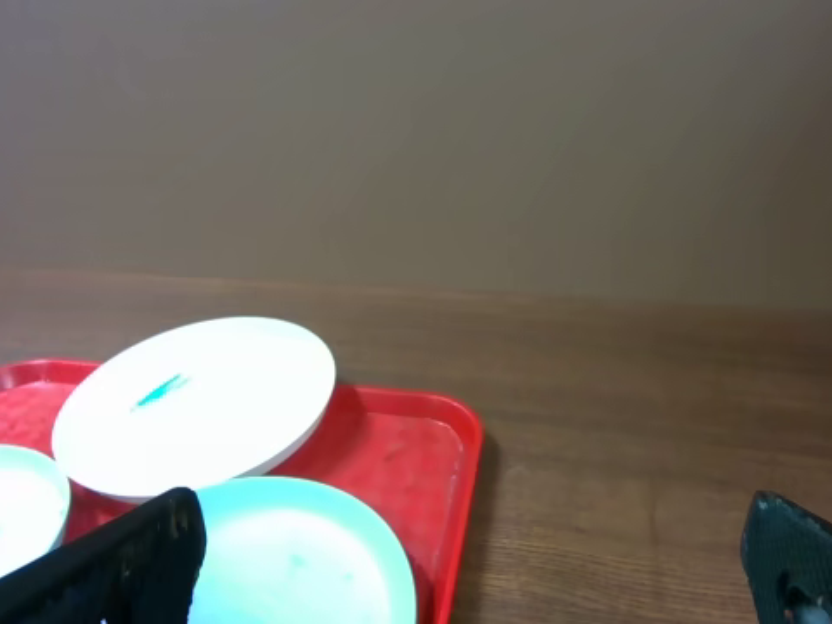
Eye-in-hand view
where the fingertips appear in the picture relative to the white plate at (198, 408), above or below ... below
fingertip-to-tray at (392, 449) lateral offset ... left by 57 millimeters
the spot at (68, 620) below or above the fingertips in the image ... below
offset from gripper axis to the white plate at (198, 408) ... left by 205 millimeters, down by 167 millimeters
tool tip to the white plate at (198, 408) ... 381 millimeters
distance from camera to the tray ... 387 millimeters
